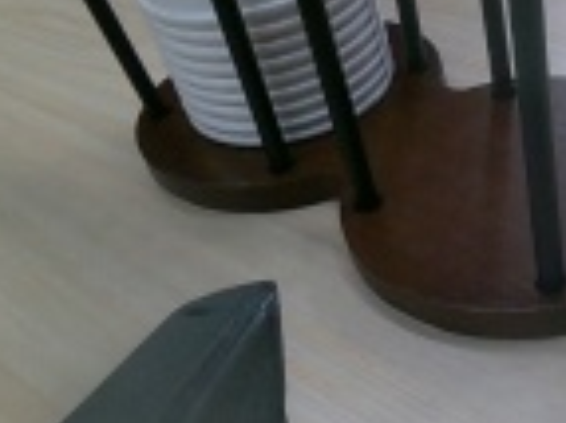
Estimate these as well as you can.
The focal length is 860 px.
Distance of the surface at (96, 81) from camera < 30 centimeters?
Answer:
no
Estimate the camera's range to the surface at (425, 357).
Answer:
Roughly 21.1 centimeters.
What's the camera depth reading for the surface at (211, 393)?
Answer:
Maybe 7.5 centimeters.
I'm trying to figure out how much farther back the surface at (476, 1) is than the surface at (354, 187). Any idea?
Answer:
Looks like 11.2 centimeters.
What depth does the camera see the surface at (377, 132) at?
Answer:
Maybe 27.7 centimeters.
